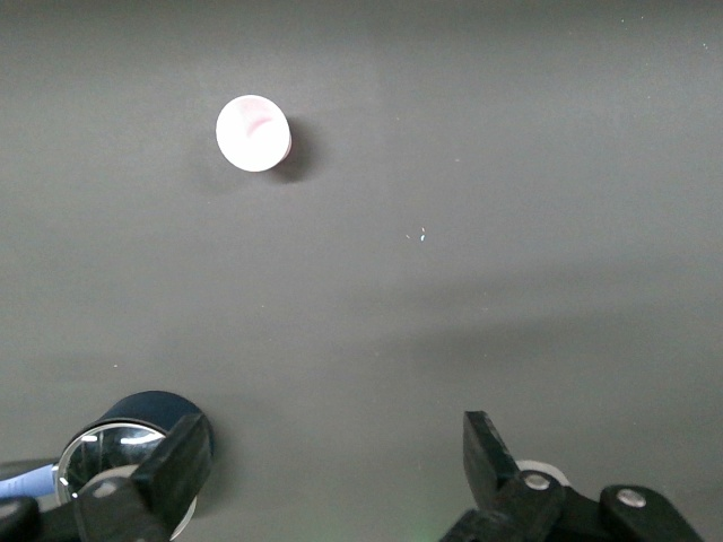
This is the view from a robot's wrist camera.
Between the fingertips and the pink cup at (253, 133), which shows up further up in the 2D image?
The pink cup at (253, 133)
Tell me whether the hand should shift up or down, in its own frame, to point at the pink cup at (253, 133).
Up
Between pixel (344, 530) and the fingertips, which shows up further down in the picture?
Pixel (344, 530)
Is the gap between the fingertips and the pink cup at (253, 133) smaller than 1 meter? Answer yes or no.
Yes
